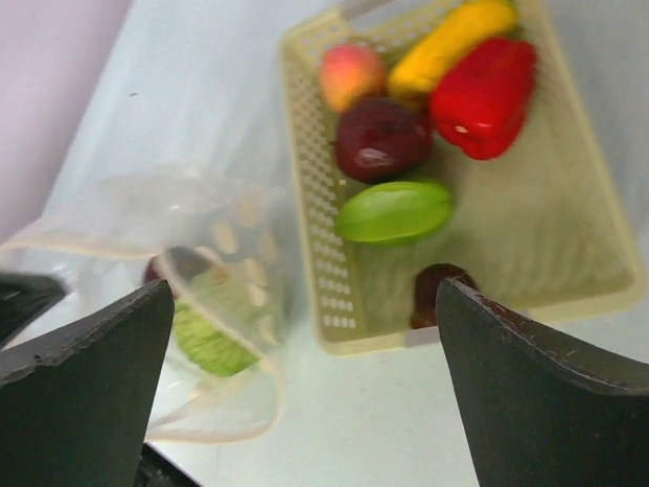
(1) If the red pepper near (482, 94) were pushed sideways toward the image's nearest edge, would it go right or left?
Solution: Right.
(2) Suppose the dark red apple near (384, 144) is pushed on its left side, camera view. Does it slide toward the red pepper near (482, 94)?
Solution: Yes.
